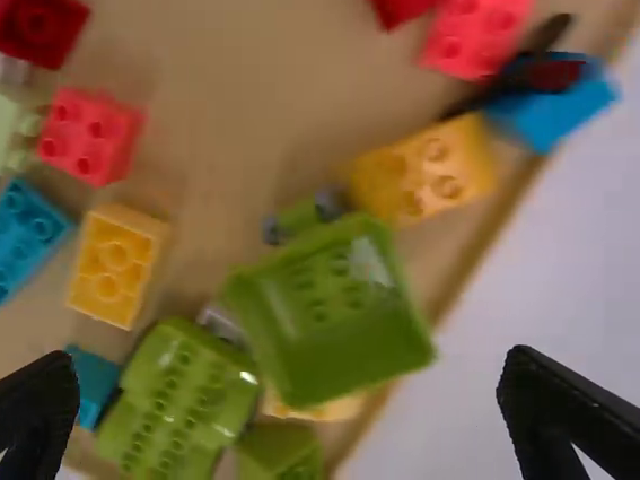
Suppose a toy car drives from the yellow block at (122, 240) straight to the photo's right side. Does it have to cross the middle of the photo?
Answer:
yes
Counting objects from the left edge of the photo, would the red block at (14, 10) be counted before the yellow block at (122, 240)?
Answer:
yes
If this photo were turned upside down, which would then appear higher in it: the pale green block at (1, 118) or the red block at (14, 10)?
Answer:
the pale green block
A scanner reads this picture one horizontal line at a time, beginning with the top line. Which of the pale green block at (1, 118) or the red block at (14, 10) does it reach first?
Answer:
the red block
